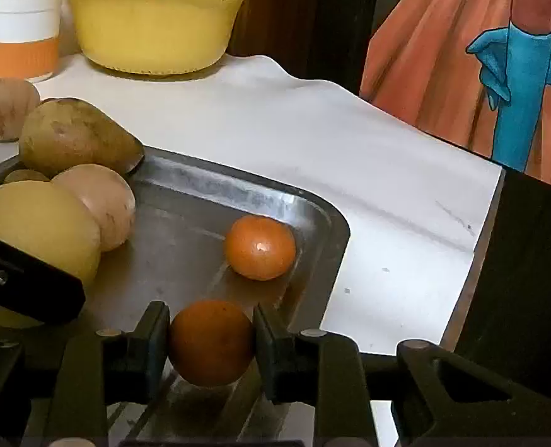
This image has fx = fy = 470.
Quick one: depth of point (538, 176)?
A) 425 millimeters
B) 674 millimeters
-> B
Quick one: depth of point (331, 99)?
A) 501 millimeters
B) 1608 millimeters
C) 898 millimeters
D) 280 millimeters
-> A
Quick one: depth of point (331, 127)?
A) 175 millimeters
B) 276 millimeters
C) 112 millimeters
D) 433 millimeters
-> D
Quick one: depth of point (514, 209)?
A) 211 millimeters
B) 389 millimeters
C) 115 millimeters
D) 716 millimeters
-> D
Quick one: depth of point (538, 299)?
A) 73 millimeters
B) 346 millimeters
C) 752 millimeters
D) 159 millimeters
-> C
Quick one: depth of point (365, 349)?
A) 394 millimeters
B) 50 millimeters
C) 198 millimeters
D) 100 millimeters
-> C
